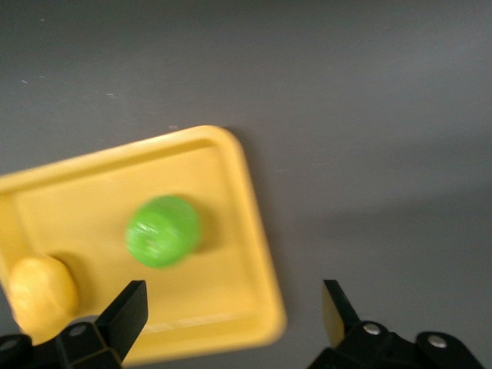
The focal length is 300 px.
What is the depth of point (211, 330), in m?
0.364
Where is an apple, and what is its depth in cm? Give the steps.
Pixel: (162, 231)
Opposite edges: (129, 253), (196, 210)
Size in pixels = √((196 − 129)² + (253 − 210)²) = 80 px
True size ≈ 7.9 cm
Distance from the camera = focal length × true size / size in pixels = 300 × 7.9 / 80 = 29.6 cm
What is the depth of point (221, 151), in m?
0.324
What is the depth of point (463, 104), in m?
0.309
